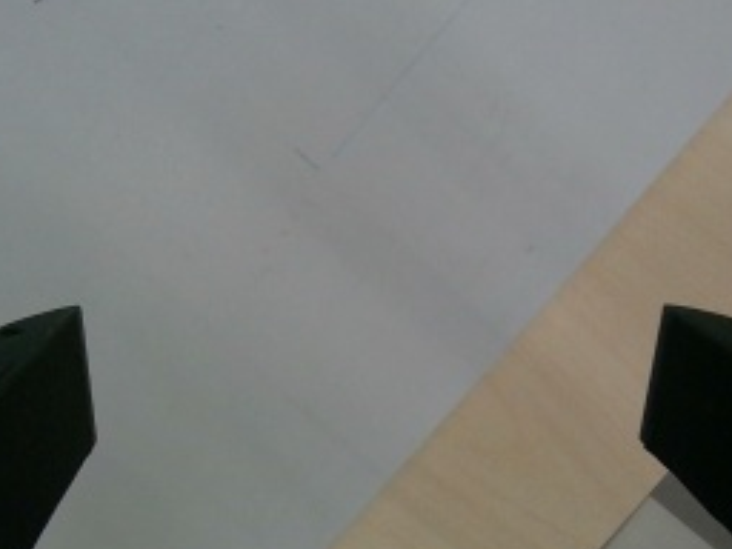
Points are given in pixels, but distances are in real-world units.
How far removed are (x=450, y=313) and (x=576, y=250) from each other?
71mm

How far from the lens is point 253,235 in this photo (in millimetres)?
299

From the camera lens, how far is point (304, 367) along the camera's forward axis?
0.303 metres

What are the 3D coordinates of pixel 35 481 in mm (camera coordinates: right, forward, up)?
(-41, 73, -26)

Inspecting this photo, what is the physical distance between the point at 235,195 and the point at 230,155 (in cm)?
1.9

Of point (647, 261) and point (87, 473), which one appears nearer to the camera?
point (87, 473)

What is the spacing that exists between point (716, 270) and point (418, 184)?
175 millimetres

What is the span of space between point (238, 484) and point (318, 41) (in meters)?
0.220

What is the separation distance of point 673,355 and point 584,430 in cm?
26.9

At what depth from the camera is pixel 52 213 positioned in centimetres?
28.6

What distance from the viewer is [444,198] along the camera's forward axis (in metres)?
0.313

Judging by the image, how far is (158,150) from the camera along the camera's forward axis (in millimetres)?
293

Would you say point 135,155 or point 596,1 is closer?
point 135,155

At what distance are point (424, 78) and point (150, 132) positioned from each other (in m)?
0.136

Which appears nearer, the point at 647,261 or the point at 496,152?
the point at 496,152

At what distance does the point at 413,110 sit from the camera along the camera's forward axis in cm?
31.0

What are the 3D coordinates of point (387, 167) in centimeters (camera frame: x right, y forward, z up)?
(1.0, 30.9, 5.2)

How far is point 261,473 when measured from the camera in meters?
0.300

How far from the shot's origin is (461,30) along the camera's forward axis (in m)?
0.314

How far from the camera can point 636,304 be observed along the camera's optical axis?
1.140 feet

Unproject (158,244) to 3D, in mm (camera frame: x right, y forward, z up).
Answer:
(-100, 293, 15)
